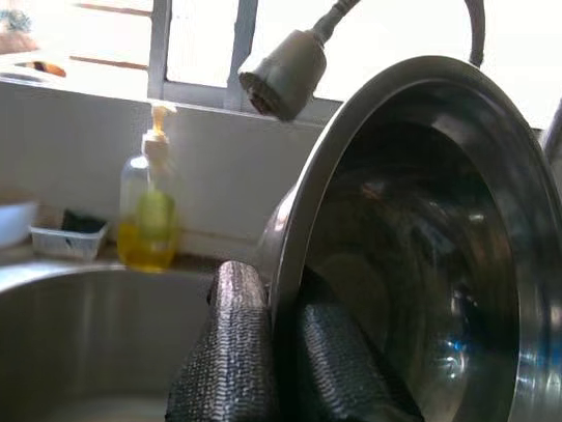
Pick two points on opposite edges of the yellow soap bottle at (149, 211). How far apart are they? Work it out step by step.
True span: about 19.5 cm
Opposite edges: (146, 270), (155, 103)
Apparent span = sqrt((155 - 146)^2 + (270 - 103)^2) = 167 px
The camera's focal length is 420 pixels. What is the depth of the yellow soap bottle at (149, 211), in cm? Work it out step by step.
Distance from the camera = focal length * true span / apparent span = 420 * 19.5 / 167 = 49.0 cm
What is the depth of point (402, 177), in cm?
15.8
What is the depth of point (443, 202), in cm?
16.4
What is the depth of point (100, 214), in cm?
55.8
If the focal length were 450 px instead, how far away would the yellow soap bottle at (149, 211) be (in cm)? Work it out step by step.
Distance from the camera = focal length * true span / apparent span = 450 * 19.5 / 167 = 52.5 cm
